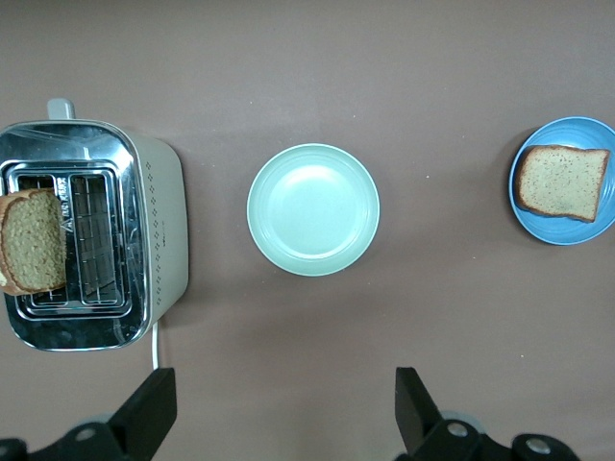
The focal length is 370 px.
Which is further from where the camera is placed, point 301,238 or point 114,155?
point 301,238

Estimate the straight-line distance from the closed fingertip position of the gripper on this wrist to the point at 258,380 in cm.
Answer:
49.2

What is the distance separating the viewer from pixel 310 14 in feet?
1.785

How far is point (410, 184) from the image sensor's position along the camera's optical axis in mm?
586

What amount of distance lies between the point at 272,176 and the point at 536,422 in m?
0.631

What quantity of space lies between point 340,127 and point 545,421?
627 millimetres

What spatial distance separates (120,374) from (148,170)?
1.224 feet

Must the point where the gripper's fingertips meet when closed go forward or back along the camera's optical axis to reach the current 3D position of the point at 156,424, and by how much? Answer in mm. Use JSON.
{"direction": "back", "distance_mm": 33}

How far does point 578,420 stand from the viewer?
0.661 meters

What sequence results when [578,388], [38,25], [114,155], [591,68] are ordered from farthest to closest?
[578,388]
[591,68]
[38,25]
[114,155]

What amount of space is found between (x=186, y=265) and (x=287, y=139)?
244 mm

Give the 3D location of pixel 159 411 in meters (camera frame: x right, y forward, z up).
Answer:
(-0.055, 0.135, -0.065)

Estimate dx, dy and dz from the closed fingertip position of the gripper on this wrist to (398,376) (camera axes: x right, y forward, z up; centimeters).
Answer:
(4.6, -1.5, 0.5)

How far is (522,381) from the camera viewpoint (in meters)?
0.644

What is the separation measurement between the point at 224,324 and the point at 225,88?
36.5 cm

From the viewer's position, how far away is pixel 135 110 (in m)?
0.549

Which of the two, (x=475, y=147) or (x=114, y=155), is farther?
(x=475, y=147)

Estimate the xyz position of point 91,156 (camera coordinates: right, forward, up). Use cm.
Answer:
(-22.5, 37.9, 8.1)

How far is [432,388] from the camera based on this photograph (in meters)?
0.636

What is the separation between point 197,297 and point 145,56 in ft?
1.211

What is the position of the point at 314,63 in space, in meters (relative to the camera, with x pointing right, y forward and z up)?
(0.006, 0.554, 0.255)

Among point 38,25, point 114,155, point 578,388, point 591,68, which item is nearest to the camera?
point 114,155

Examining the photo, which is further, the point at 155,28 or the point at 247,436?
the point at 247,436

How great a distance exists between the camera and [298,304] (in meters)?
0.602

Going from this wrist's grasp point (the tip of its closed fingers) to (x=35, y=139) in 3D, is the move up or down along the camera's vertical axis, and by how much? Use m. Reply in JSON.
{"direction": "up", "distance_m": 0.158}

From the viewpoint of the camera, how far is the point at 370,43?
0.554m

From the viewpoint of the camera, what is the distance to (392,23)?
0.552 metres
